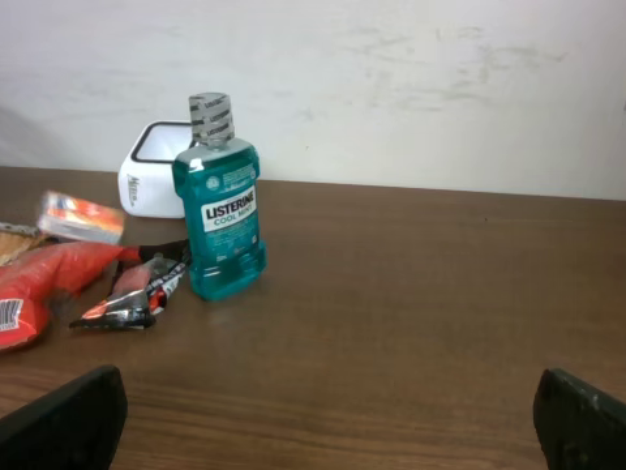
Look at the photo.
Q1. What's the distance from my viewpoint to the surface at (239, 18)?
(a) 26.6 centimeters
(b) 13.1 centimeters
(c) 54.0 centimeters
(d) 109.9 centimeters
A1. (c)

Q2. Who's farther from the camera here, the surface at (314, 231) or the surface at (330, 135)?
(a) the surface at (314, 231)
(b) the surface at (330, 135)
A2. (b)

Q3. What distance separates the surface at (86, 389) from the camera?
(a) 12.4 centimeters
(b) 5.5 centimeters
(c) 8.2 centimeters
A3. (c)

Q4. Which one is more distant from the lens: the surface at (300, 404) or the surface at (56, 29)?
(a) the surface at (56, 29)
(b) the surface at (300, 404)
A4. (a)

